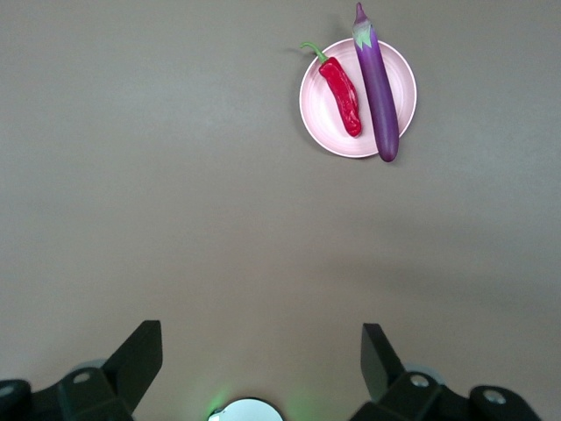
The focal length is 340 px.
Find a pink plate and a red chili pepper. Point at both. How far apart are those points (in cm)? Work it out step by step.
Pink plate: at (318, 105), depth ≈ 60.3 cm
Red chili pepper: at (342, 87), depth ≈ 56.7 cm
Offset across the image ≈ 4.1 cm
Depth offset = 60.3 - 56.7 = 3.6 cm
Total distance = √(offset across the image² + depth offset²) = √(4.1² + 3.6²) = 5.5 cm
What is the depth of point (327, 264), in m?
0.66
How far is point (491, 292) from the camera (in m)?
0.64
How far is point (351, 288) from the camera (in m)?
0.66
